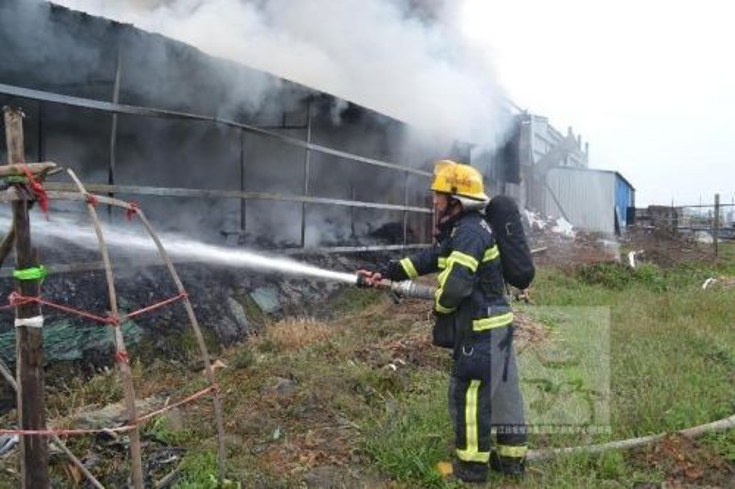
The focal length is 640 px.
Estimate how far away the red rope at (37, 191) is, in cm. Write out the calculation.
Edges: (23, 163), (47, 211)
True span ~ 21.3 cm
Span in the image = sqrt((47 - 23)**2 + (211 - 163)**2) = 54 px
Distance from the camera = focal length * true span / span in the image = 640 * 21.3 / 54 = 252.4 cm
